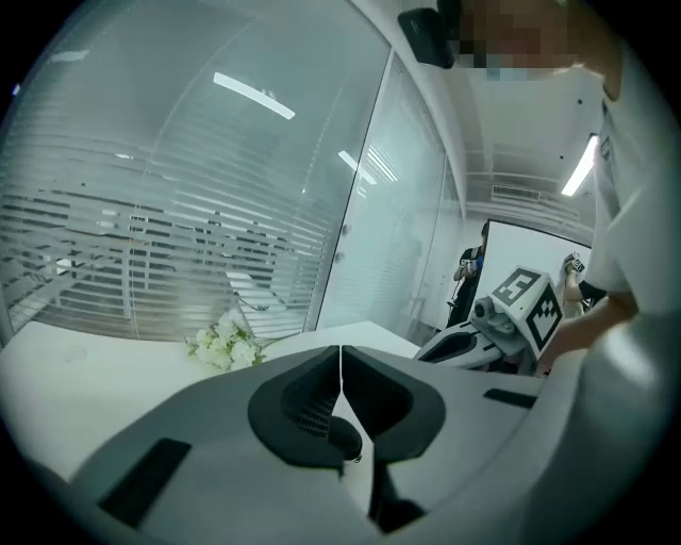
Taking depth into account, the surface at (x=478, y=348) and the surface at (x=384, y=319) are eighty-five centimetres apart.
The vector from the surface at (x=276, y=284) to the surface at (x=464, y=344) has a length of forty-one centimetres.
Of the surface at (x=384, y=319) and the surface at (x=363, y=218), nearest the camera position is the surface at (x=363, y=218).
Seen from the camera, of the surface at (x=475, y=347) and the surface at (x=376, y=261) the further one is the surface at (x=376, y=261).
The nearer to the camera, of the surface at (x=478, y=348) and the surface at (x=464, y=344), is the surface at (x=478, y=348).
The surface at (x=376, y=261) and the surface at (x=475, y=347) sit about fifty-nine centimetres from each other.
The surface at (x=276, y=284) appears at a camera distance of forty-one centimetres.
